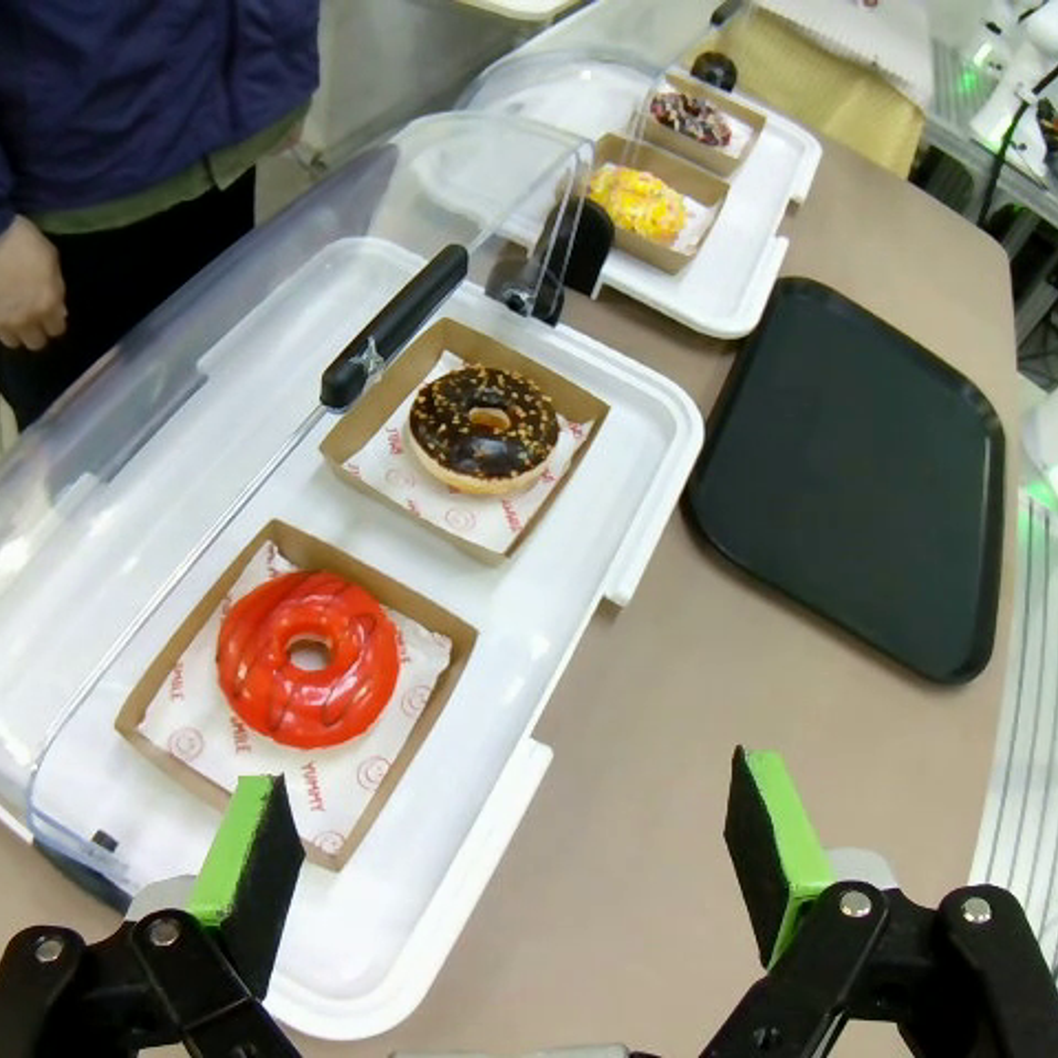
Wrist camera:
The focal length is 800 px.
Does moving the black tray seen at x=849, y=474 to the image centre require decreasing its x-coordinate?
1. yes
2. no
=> 1
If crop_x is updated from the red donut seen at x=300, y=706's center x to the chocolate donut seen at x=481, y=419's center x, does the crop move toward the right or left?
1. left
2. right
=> 2
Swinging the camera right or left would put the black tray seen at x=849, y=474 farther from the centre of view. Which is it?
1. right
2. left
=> 2
